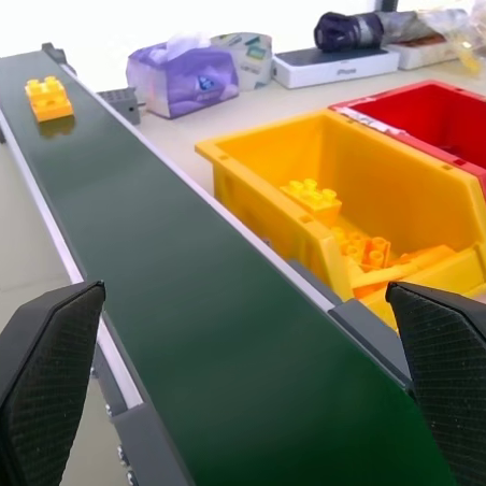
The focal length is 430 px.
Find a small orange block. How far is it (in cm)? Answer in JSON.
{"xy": [48, 99], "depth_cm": 37.6}
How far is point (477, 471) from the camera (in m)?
0.070
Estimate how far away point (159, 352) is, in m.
0.159
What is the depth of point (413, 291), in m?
0.093
